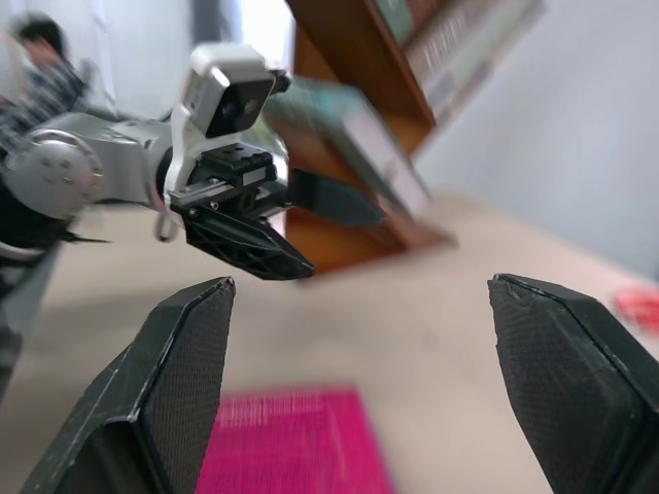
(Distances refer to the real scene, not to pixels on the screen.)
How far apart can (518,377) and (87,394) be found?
0.082 meters

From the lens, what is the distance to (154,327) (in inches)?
2.82

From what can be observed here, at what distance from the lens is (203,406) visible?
78 millimetres

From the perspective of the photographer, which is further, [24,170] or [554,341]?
[24,170]

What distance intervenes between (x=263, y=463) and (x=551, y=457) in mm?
200

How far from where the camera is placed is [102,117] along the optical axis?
307 mm

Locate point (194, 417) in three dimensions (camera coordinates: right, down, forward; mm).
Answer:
(-24, 31, 73)

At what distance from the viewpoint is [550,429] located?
0.073 metres

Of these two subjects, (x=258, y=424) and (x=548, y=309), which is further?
(x=258, y=424)

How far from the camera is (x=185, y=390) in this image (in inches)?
2.79

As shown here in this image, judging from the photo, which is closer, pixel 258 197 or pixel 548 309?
pixel 548 309

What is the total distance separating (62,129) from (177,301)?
10.03 inches

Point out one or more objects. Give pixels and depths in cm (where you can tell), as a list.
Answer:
- book [354,139]: 38.9 cm
- person [40,51]

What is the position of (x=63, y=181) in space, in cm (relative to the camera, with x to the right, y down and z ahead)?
(-17.7, -4.3, 27.2)

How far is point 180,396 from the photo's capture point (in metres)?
0.069

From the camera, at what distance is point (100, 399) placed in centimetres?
6.0

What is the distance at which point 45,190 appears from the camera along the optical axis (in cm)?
27.3

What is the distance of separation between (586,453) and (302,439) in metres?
0.212
